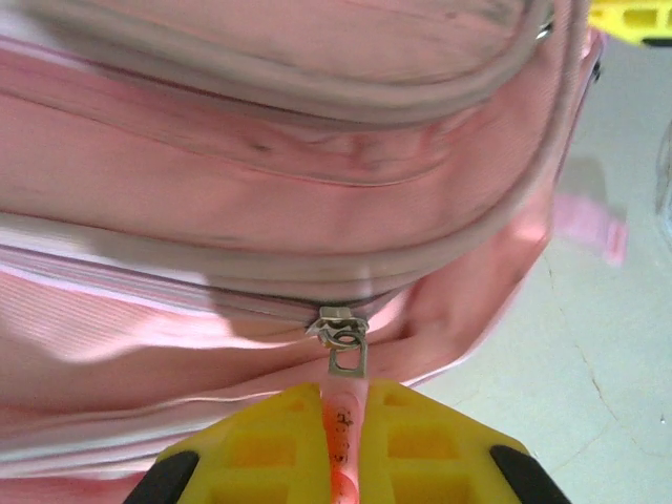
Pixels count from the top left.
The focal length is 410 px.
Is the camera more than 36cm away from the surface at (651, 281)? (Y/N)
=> N
